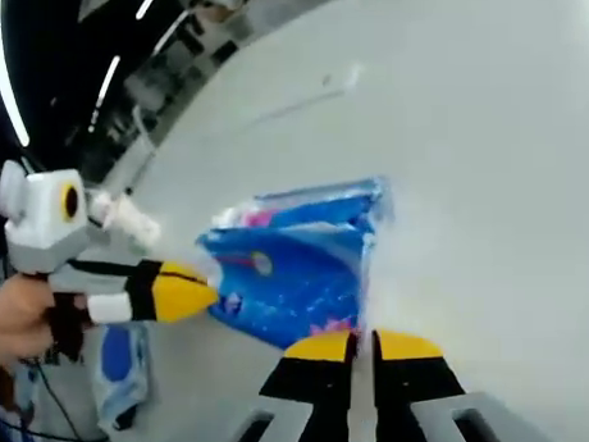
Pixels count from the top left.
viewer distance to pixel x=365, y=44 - 29.2 centimetres
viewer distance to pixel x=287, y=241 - 15.3 centimetres
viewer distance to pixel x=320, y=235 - 13.7 centimetres
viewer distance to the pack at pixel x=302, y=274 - 15.9 centimetres
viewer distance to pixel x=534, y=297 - 8.0 centimetres
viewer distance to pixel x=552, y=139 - 9.8 centimetres
